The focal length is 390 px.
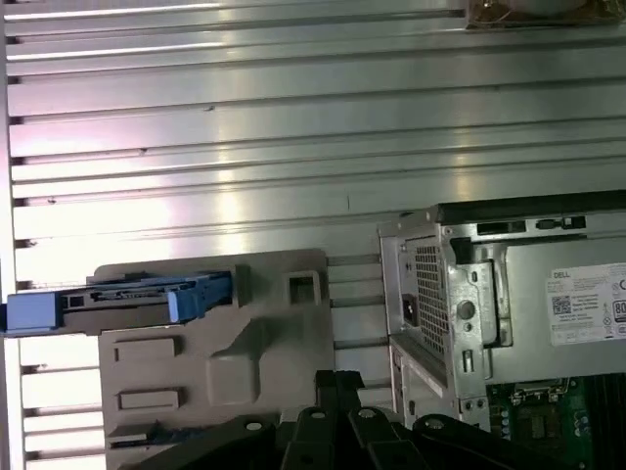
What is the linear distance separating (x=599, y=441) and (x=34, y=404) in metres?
0.525

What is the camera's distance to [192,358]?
0.357 meters

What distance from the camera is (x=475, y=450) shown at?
0.316ft

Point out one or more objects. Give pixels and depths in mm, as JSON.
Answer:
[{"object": "ribbed silver aluminium table", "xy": [245, 117], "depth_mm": 378}]

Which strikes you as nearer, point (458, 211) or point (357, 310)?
point (458, 211)

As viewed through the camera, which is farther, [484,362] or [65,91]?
[65,91]

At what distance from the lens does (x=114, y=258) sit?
0.370 metres

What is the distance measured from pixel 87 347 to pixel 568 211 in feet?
1.324

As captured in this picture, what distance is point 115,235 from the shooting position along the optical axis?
1.220 ft

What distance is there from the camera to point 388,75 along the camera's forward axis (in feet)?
1.253

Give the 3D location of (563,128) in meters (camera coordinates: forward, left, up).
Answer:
(0.384, -0.253, 0.111)

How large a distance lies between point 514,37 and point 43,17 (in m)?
0.468

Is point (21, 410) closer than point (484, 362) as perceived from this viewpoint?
No

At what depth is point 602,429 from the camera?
13.81 inches

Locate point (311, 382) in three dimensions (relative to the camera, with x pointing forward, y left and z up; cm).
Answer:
(36.1, -0.1, -13.3)

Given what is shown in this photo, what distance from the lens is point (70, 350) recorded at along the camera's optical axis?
1.200 feet

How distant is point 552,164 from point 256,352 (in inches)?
13.29

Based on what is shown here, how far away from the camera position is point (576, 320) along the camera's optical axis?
0.709ft
